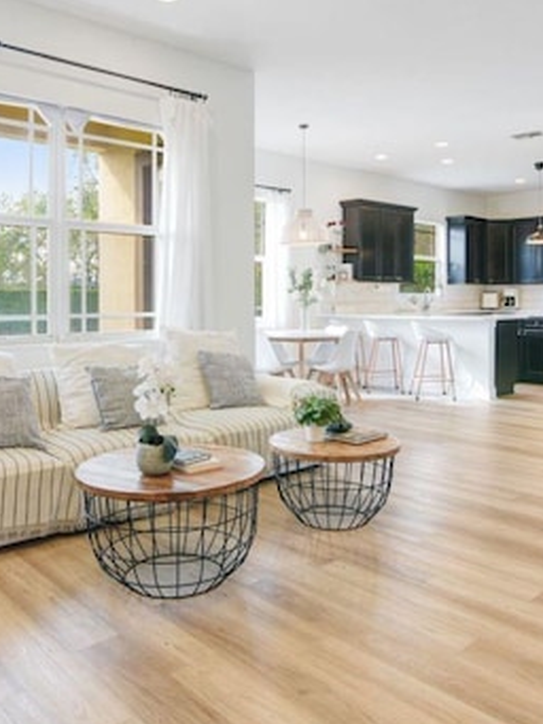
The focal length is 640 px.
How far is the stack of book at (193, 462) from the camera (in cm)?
276.7
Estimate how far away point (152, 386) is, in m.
2.783
